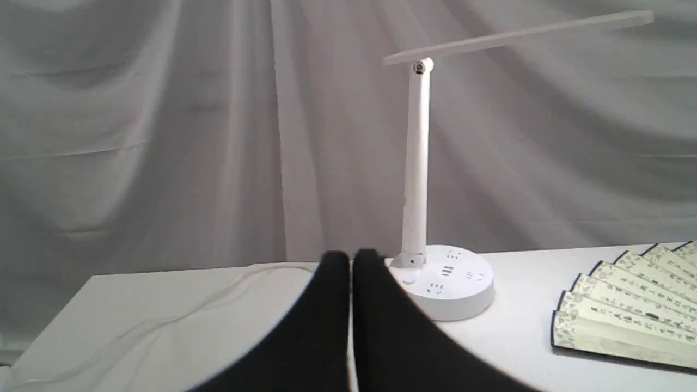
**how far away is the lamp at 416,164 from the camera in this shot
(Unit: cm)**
63.6

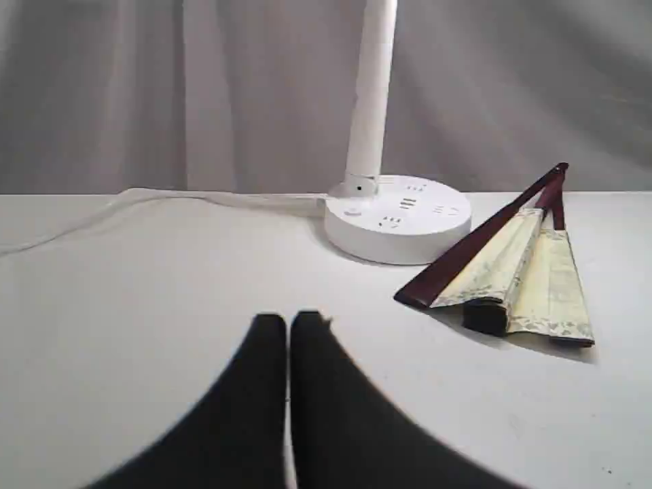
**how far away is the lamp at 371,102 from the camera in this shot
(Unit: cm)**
56.5

